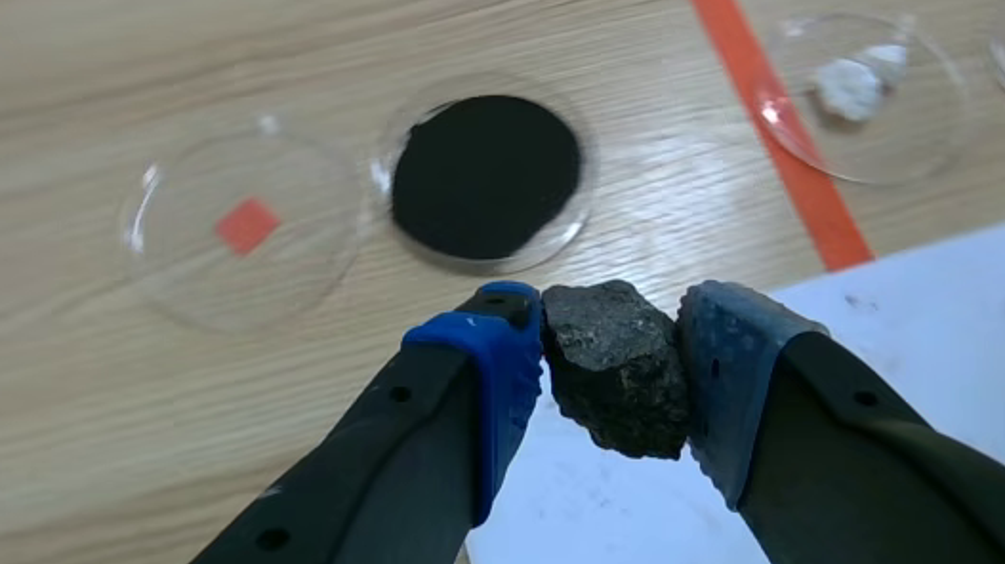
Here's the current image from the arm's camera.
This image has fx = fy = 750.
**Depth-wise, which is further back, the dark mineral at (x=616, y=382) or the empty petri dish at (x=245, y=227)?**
The empty petri dish is more distant.

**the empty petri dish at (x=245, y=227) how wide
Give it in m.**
0.096 m wide.

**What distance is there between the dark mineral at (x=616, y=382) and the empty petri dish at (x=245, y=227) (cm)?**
Roughly 21.7 cm in a straight line.

